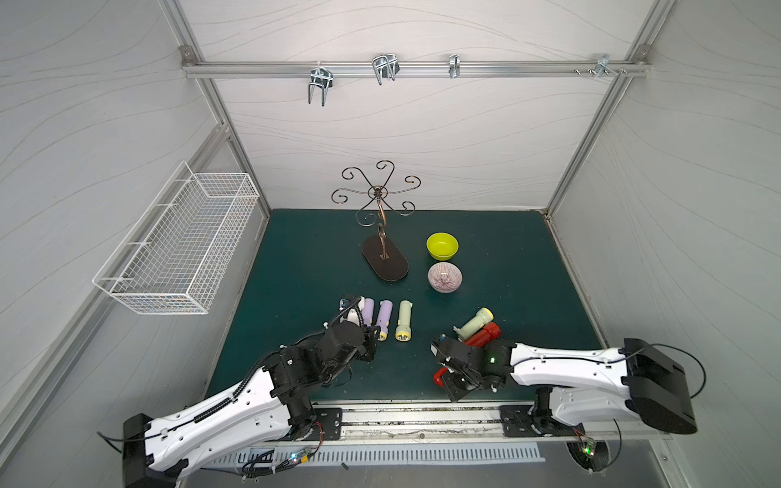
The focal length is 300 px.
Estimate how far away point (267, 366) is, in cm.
51.7
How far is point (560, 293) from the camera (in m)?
1.000
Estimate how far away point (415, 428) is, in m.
0.749
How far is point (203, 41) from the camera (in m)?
0.796
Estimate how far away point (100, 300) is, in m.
0.537
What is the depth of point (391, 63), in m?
0.778
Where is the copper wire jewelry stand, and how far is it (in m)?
(377, 191), 0.840 m
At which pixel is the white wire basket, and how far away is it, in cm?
(175, 258), 69.7 cm
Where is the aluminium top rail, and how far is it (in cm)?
(189, 69), 78.4 cm
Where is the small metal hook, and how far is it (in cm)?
(454, 69), 79.3 cm
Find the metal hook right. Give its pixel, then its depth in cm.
(602, 65), 77.9 cm
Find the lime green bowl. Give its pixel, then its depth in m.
(442, 246), 1.101 m
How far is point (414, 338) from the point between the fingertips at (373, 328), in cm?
17.9
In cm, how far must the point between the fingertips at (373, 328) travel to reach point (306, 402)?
21.9
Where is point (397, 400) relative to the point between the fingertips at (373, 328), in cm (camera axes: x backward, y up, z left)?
-5.0, -21.0, -6.0
